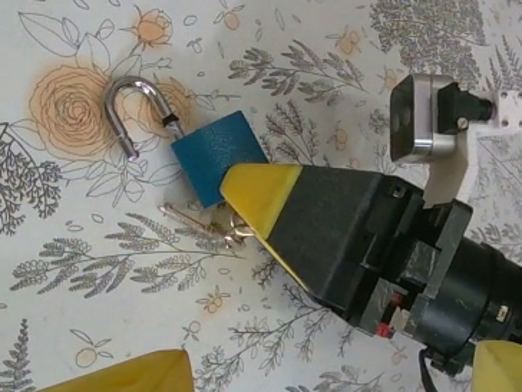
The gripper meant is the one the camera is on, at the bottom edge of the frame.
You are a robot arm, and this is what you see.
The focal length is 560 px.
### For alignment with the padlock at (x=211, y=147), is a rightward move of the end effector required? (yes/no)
No

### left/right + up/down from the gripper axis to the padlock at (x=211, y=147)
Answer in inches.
The gripper should go 2.1in left and 1.3in down.

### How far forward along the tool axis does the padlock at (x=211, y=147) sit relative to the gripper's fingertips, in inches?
6.6in along the approach axis.

